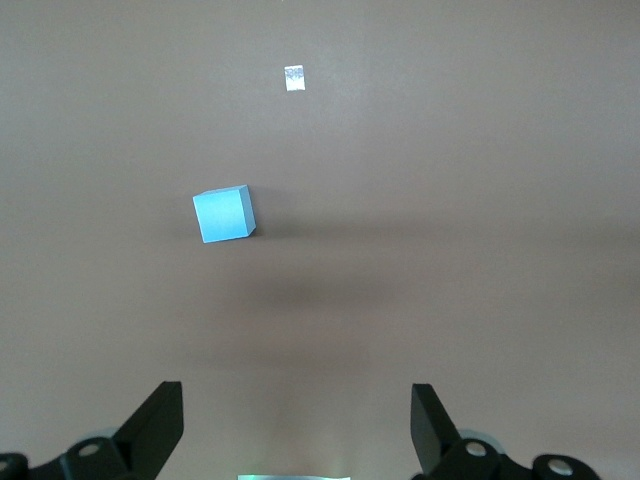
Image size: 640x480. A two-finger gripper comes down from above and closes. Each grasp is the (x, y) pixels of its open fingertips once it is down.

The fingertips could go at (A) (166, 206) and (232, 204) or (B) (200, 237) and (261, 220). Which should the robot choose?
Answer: B

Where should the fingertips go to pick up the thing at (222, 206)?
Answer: [[219, 180], [237, 243]]

